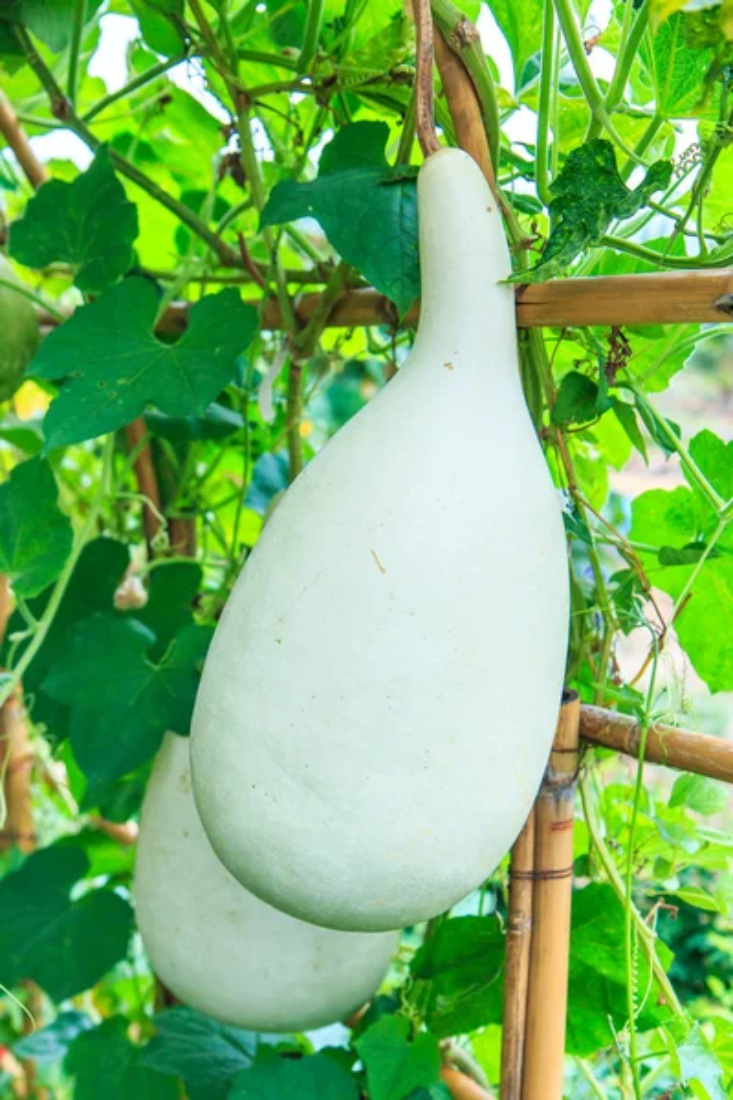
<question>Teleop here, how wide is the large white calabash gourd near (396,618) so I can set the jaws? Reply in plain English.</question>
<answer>Approximately 15.0 centimetres.</answer>
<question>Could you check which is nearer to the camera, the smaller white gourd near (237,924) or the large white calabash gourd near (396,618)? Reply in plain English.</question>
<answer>the large white calabash gourd</answer>
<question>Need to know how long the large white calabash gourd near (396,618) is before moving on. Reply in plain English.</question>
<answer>It measures roughly 34.5 centimetres.</answer>
